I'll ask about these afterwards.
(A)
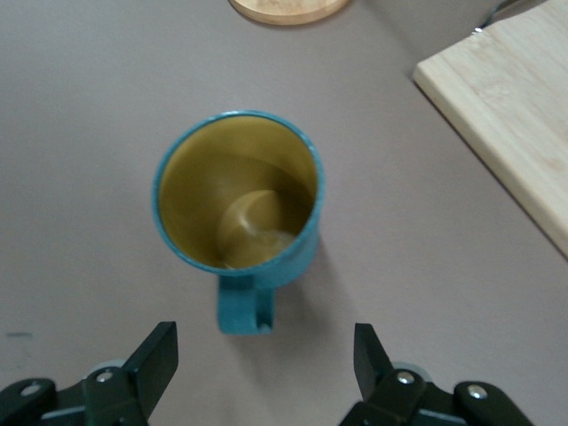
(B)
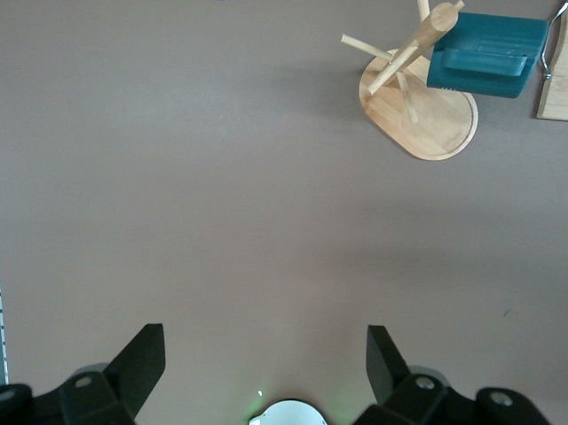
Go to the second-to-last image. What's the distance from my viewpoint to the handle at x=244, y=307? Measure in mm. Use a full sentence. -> In camera coordinates, the handle at x=244, y=307 has a depth of 157 mm.
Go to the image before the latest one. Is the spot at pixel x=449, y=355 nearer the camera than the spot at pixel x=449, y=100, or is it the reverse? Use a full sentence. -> Between the spot at pixel x=449, y=355 and the spot at pixel x=449, y=100, the one closer to the camera is the spot at pixel x=449, y=355.
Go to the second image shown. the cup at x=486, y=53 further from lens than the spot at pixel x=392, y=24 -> No.
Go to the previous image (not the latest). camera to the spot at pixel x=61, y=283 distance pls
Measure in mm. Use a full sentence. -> The spot at pixel x=61, y=283 has a depth from the camera of 256 mm.
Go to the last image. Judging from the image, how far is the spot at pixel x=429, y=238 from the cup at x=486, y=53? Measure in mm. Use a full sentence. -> Going straight from the spot at pixel x=429, y=238 to the cup at x=486, y=53 covers 372 mm.
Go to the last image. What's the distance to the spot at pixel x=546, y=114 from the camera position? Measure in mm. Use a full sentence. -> As far as I can tell, the spot at pixel x=546, y=114 is 570 mm from the camera.
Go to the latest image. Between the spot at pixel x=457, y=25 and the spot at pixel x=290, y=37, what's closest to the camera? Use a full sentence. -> Between the spot at pixel x=457, y=25 and the spot at pixel x=290, y=37, the one more in the foreground is the spot at pixel x=457, y=25.
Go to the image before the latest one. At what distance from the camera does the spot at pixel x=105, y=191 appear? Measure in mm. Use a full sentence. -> The camera is separated from the spot at pixel x=105, y=191 by 278 mm.
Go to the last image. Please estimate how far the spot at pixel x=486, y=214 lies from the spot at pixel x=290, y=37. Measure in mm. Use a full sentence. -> A straight line from the spot at pixel x=486, y=214 to the spot at pixel x=290, y=37 would be 473 mm long.
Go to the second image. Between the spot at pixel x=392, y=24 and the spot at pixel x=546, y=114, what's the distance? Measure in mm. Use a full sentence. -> Taking depth into account, the spot at pixel x=392, y=24 and the spot at pixel x=546, y=114 are 300 mm apart.
